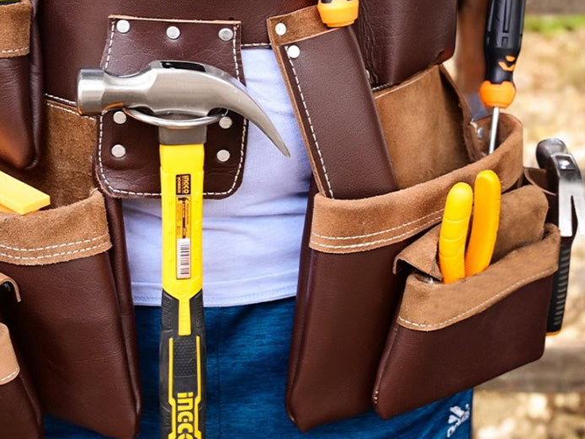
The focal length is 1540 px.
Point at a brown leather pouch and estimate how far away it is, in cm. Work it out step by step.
Position in the image: (375, 242)
Endpoints: (293, 420), (456, 88)
Apparent span = √((456 − 293)² + (420 − 88)²) = 370 px
Real span ≈ 28.2 cm
Distance = focal length × real span / apparent span = 1540 × 28.2 / 370 = 117.4 cm
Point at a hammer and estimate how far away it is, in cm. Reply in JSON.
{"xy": [181, 236], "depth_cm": 112.5}
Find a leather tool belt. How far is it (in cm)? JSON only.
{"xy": [116, 157], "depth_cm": 113.5}
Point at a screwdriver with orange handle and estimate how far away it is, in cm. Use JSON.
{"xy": [502, 41], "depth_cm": 126.3}
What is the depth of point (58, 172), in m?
1.182
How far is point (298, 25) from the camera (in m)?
1.126
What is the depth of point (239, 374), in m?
1.212
